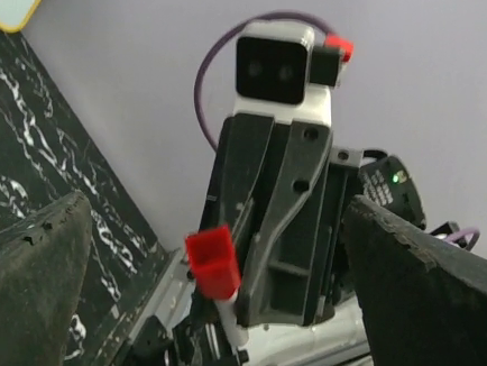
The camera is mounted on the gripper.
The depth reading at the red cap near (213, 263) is 140 millimeters.
